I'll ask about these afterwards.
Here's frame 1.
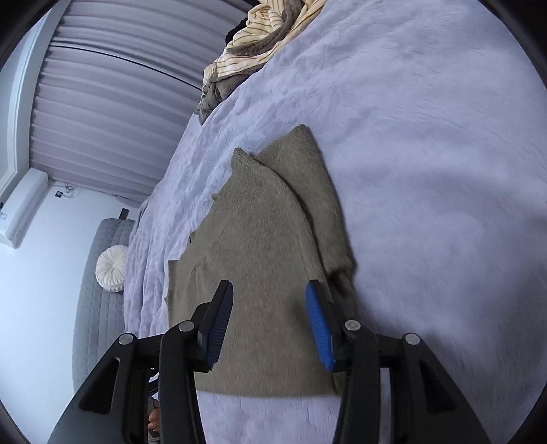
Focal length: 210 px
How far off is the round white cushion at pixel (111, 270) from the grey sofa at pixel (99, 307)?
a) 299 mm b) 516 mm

a) 299 mm

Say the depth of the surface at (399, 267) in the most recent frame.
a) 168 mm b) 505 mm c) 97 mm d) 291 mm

c) 97 mm

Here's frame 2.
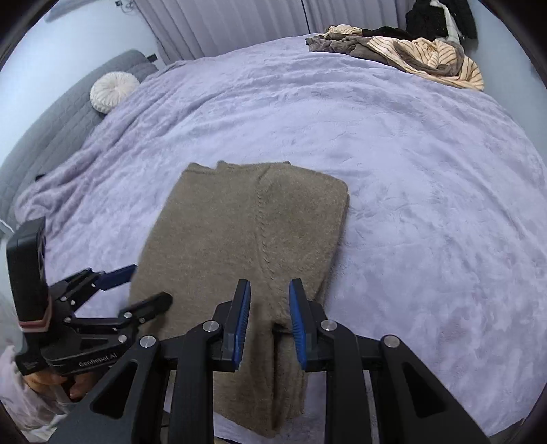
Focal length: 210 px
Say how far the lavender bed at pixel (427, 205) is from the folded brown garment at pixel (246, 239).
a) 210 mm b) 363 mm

a) 210 mm

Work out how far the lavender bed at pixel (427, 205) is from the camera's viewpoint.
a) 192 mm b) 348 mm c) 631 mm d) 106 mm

a) 192 mm

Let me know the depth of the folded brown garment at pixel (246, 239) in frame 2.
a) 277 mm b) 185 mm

b) 185 mm

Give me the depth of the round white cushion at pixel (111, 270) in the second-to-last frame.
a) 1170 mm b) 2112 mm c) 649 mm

a) 1170 mm

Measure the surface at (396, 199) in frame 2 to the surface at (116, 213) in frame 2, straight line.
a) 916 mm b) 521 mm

b) 521 mm

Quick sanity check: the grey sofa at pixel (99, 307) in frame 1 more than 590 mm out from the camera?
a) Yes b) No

a) Yes

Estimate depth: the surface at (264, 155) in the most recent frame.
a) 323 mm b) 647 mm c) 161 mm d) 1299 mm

a) 323 mm

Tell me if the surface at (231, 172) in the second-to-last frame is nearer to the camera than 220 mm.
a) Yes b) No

b) No

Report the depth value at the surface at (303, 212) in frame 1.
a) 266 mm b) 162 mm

b) 162 mm

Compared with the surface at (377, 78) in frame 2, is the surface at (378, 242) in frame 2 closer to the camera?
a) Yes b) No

a) Yes

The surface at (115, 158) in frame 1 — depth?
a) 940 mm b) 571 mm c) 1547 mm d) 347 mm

c) 1547 mm

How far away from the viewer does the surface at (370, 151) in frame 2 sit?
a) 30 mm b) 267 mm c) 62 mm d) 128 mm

b) 267 mm

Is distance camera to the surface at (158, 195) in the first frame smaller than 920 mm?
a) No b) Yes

a) No

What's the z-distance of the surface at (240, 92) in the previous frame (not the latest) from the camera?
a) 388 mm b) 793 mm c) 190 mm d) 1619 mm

a) 388 mm

